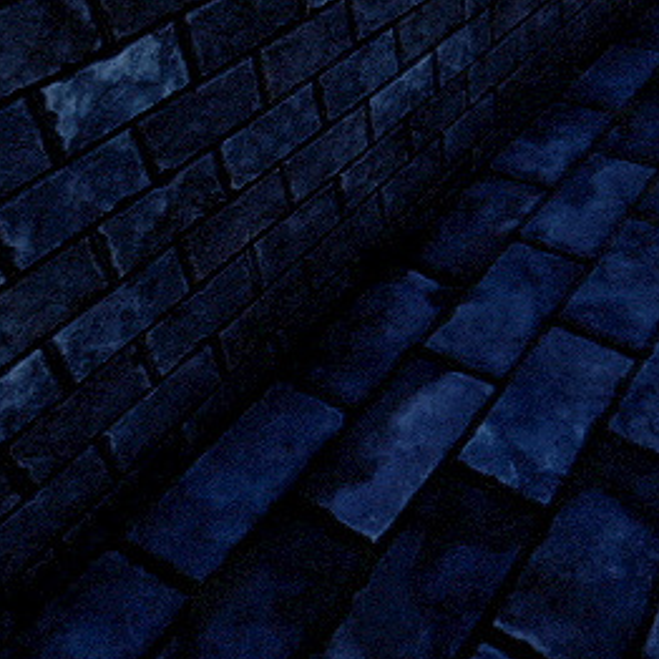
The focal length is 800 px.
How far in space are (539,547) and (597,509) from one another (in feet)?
0.52

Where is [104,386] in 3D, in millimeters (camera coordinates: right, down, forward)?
(-456, 103, 1796)

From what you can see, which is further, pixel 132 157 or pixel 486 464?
pixel 486 464

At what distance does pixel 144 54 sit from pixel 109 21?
0.10 metres

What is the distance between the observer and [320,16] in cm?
183

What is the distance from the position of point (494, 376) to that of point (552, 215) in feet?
2.16

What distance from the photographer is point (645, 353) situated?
2.04 m

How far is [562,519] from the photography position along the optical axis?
1.78 metres

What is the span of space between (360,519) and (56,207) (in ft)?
3.01

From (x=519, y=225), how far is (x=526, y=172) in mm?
259

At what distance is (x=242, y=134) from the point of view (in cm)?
180

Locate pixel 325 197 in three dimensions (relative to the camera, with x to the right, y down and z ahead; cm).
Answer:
(0, -36, 212)

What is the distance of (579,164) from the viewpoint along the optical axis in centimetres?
261

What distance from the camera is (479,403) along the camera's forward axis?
6.62 feet

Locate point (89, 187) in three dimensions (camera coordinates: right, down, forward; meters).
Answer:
(-0.44, -0.28, 1.56)

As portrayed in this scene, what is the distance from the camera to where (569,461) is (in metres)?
1.85

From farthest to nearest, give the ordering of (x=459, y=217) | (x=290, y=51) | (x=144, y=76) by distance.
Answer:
(x=459, y=217), (x=290, y=51), (x=144, y=76)

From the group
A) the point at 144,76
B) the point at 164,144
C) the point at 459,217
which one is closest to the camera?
the point at 144,76

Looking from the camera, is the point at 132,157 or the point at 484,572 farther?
the point at 484,572

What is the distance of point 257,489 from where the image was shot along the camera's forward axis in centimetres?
195

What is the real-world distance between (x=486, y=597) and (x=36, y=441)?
3.10 feet

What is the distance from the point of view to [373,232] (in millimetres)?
2366
